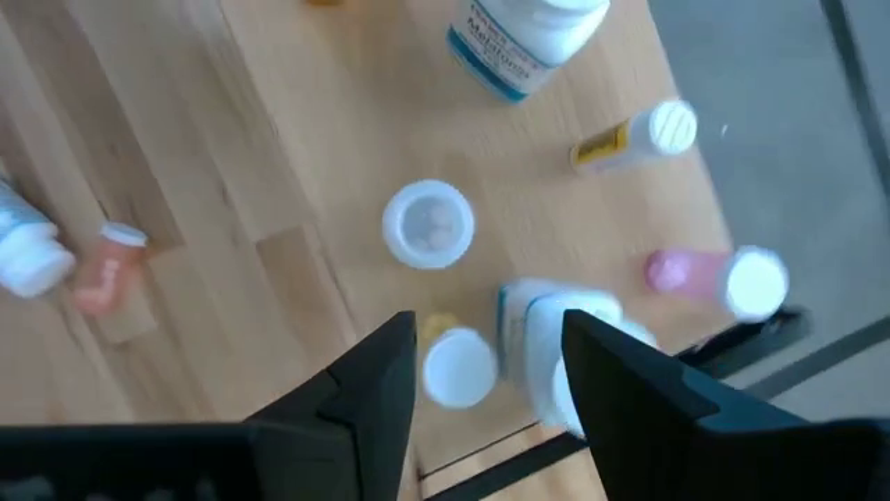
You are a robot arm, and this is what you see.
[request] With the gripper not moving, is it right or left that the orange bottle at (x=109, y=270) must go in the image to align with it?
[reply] right
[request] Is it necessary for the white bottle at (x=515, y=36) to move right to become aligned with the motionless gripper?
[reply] no
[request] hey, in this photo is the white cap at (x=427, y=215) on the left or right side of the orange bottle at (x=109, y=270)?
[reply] right
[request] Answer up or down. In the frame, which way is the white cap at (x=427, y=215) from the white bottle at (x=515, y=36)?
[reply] down
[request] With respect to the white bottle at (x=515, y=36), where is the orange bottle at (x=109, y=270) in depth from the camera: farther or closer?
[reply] farther
